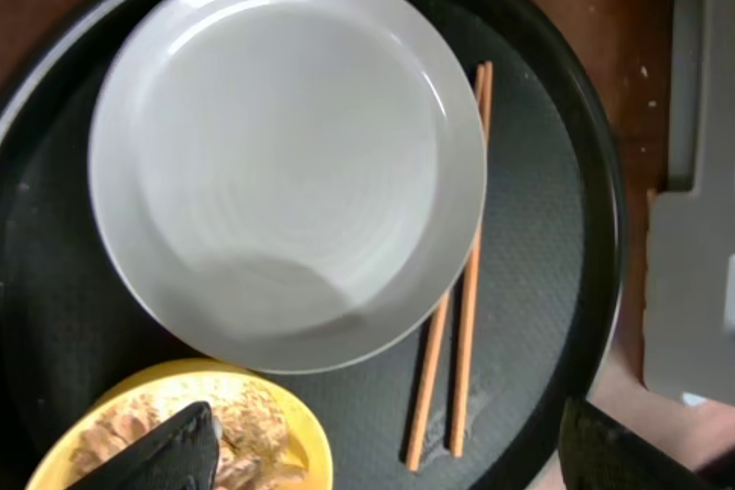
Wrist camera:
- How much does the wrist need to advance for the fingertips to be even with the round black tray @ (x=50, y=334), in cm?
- 10cm
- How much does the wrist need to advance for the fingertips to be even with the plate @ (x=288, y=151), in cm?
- 16cm
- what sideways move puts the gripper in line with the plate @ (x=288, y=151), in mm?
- left by 50mm
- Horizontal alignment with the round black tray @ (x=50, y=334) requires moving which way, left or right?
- left
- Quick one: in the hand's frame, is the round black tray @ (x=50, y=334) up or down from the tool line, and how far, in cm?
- down by 5cm
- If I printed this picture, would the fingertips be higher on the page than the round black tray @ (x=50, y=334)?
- no
